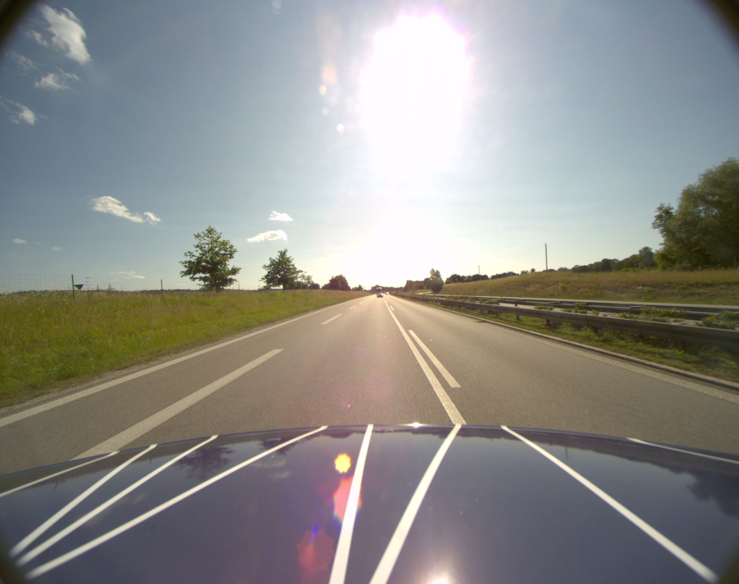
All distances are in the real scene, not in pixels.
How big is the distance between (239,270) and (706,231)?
5289cm

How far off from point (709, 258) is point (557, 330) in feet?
153

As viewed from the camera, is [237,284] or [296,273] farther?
[296,273]

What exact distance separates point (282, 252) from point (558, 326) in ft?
149

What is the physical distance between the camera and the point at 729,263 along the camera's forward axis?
30825 mm

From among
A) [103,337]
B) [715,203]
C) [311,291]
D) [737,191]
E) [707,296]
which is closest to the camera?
[103,337]

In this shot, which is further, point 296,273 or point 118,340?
point 296,273

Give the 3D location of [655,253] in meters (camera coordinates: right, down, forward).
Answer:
(41.62, -6.12, 37.92)

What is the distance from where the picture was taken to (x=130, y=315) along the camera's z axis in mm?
11521

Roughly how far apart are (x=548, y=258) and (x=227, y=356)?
190ft

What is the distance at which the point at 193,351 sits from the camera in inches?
321

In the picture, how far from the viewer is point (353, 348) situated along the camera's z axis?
25.7ft

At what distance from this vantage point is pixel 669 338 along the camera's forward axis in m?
4.99

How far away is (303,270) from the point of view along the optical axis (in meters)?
48.8

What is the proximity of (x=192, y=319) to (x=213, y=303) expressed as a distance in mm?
4842

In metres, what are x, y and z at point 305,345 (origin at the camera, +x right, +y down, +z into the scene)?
(-2.11, 1.63, 8.36)

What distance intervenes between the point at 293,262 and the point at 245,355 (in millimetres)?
44188

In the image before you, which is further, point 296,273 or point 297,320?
point 296,273

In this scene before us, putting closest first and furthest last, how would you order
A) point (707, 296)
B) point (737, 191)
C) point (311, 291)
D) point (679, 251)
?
1. point (707, 296)
2. point (737, 191)
3. point (679, 251)
4. point (311, 291)

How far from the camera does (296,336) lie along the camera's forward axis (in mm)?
10153

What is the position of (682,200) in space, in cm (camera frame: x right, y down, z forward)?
(3836, -1166, 3194)

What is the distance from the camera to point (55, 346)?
7.81 m

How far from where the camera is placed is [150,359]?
7.26 metres
